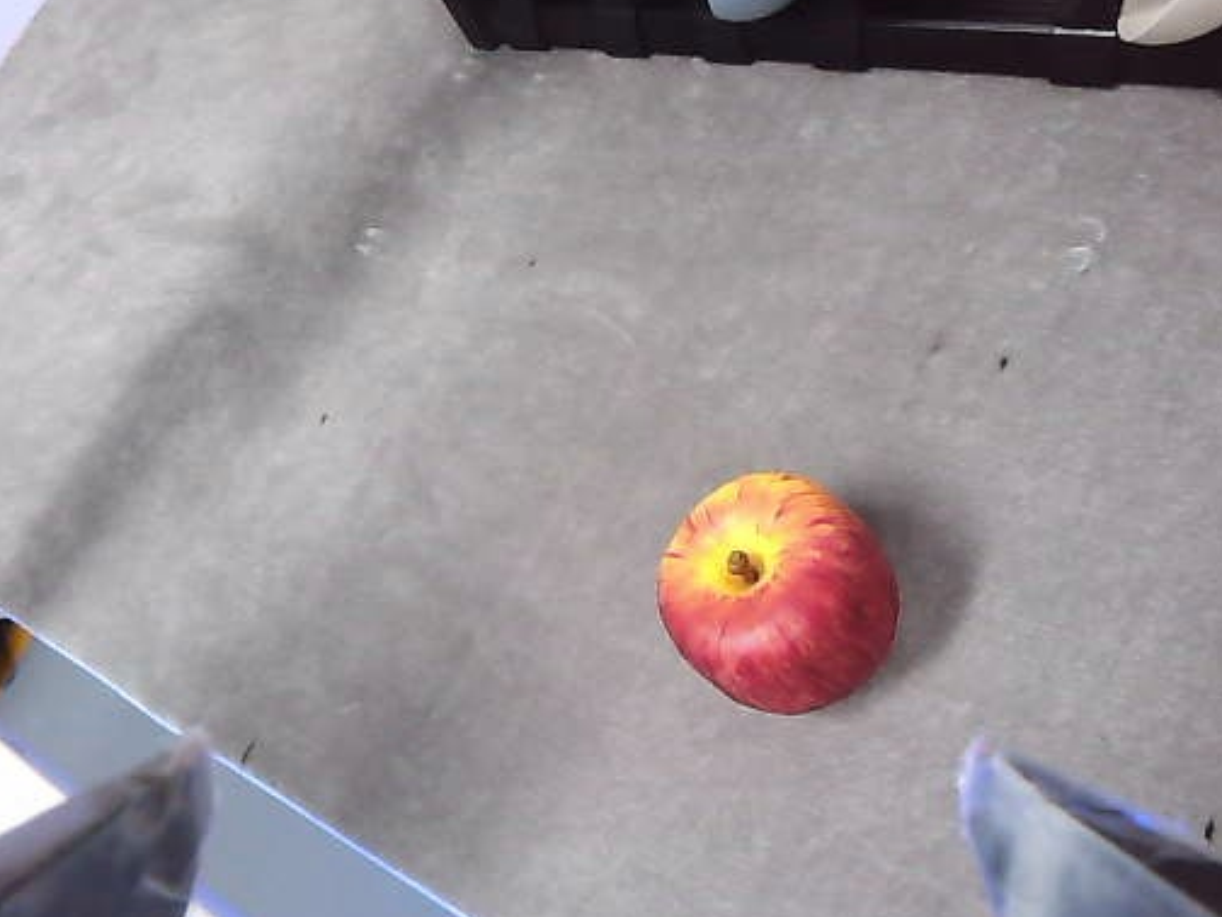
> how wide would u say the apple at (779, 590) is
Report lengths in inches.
3 inches
